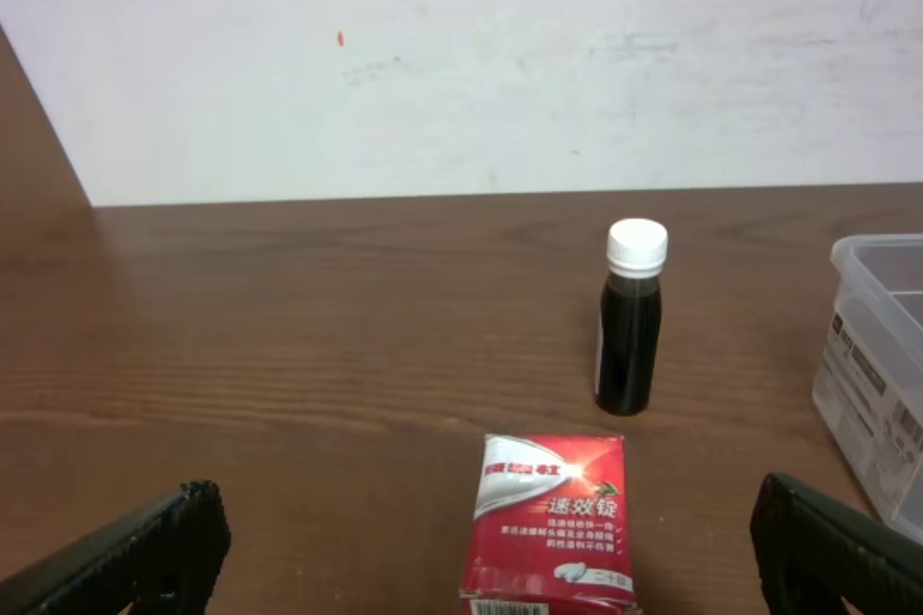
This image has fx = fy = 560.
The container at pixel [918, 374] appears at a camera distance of 23.0 centimeters.
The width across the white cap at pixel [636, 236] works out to 2.8 centimeters.
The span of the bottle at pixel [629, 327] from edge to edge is 3.1 centimeters.
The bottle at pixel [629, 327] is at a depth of 29.8 centimeters.
